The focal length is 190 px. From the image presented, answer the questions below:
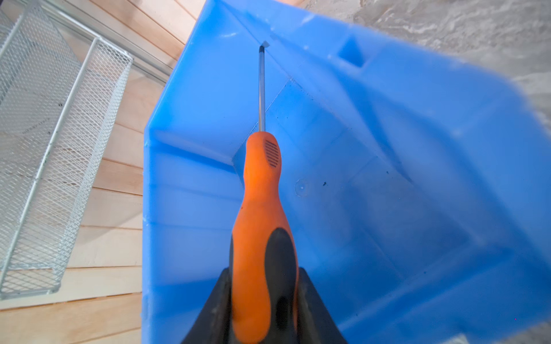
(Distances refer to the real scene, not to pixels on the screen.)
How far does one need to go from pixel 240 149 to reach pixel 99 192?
0.310m

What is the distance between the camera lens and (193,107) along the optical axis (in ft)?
0.676

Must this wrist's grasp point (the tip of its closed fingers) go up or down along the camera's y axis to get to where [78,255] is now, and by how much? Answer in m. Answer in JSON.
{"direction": "down", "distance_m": 0.097}

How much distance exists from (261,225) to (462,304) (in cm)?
7.2

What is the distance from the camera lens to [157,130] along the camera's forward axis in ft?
0.666

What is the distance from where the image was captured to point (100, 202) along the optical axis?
0.370 metres

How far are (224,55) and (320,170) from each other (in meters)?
0.136

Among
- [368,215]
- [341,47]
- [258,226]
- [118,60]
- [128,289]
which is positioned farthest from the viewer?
[128,289]

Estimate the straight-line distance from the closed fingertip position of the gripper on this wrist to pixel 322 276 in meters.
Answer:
0.075

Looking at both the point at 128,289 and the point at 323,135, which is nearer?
the point at 323,135

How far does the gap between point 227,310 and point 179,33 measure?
1.420 feet

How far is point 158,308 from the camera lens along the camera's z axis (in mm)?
99

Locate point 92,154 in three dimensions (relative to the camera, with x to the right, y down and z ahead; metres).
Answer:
(-0.232, -0.017, 0.262)

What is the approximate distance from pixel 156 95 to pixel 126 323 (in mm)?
456

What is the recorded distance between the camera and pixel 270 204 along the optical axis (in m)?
0.087

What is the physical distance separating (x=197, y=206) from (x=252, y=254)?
0.354 ft

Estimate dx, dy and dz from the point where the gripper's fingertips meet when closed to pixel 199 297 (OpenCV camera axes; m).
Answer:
(-0.038, 0.023, 0.022)

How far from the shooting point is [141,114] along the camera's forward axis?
0.425 meters

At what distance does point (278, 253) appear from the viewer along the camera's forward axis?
0.076 metres

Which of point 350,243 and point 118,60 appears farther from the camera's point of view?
point 118,60

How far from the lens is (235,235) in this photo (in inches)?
3.15

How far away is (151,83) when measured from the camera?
441 millimetres

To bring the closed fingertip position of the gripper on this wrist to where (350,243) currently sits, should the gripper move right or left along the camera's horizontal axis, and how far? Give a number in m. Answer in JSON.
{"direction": "right", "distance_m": 0.064}

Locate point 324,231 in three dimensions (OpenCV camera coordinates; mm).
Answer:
(49, 48, 154)

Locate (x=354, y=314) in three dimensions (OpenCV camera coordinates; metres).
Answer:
(0.060, 0.090, 0.127)

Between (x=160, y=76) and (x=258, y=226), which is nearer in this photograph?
(x=258, y=226)

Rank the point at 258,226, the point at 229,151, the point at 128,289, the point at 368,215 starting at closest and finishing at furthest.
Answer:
the point at 258,226
the point at 368,215
the point at 229,151
the point at 128,289
